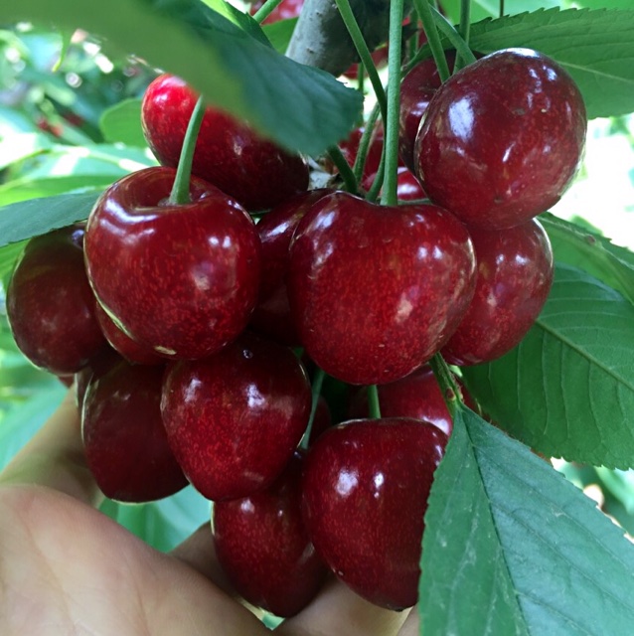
From the viewpoint of this photo, the cherry @ (378, 286) is 14 cm away.
The distance from the camera to the cherry stem @ (187, 157) is 14 cm.
The camera is separated from the cherry cluster by 14 cm.
